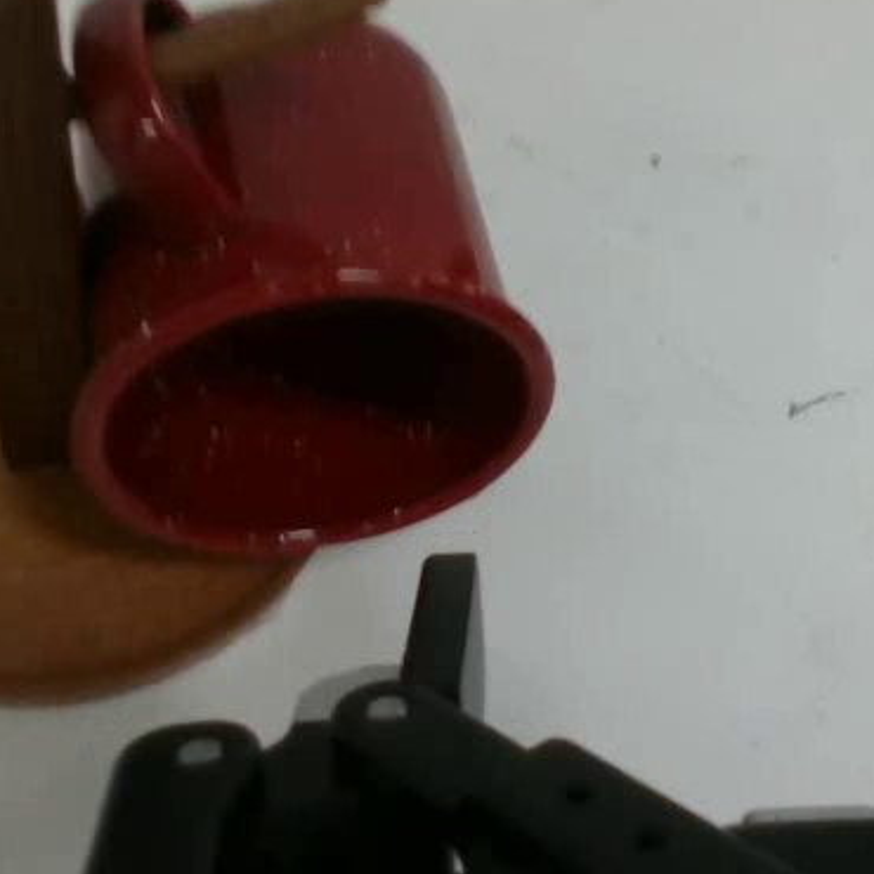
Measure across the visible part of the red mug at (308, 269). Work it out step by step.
Actual size ≈ 8.0 cm
Edge pixels: (95, 267), (496, 272)
Apparent size = √((496 - 95)² + (272 - 267)²) = 401 px
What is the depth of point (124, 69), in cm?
25.2
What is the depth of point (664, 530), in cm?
40.1
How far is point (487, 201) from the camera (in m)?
0.446
